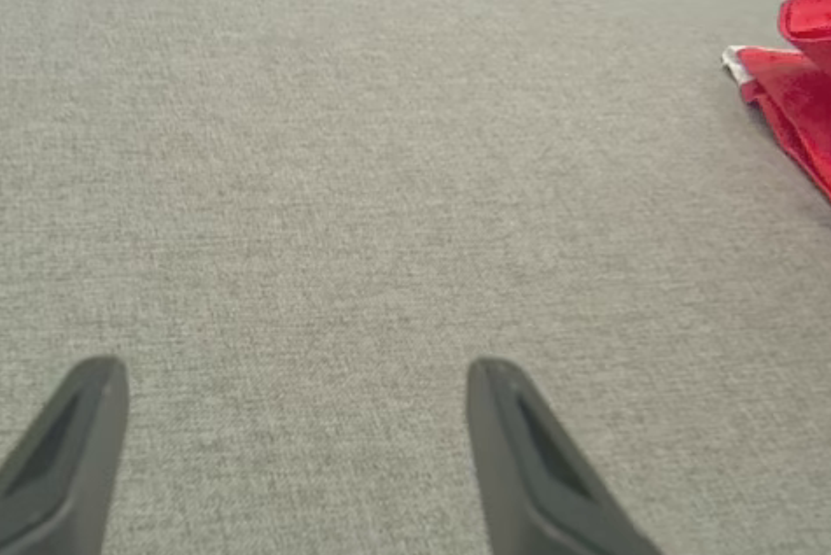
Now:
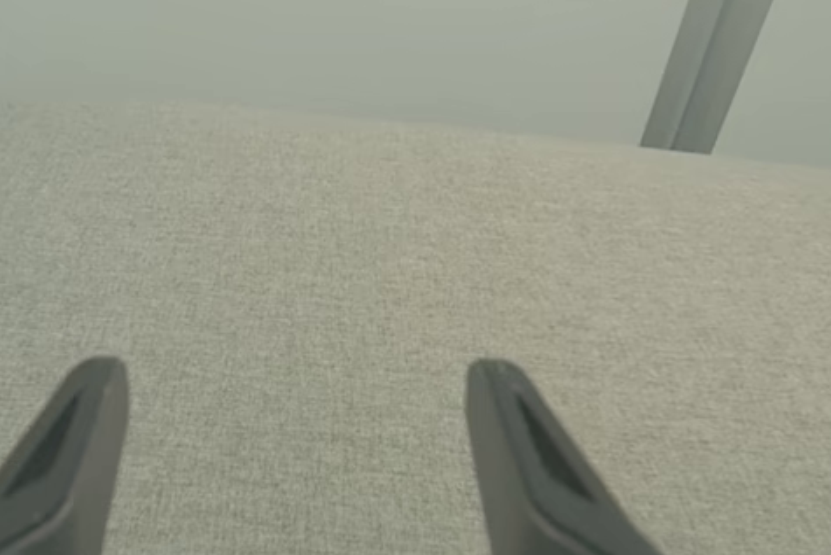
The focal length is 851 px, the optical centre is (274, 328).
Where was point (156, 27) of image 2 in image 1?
out of view
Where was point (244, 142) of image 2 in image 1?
out of view
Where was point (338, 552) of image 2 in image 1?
out of view
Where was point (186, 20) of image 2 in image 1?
out of view
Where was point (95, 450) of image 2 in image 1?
on the gripper
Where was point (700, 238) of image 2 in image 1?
[407, 60]
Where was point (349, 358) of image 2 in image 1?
out of view
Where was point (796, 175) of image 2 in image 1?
out of view
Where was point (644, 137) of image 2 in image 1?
out of view
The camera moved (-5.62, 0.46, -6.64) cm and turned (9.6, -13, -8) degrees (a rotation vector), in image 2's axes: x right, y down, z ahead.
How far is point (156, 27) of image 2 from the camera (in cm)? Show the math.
Match in image 1: out of view, so can't triangulate
Depth ~ 72.2 cm
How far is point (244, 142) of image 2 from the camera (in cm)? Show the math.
Match in image 1: out of view, so can't triangulate
Depth ~ 42.6 cm
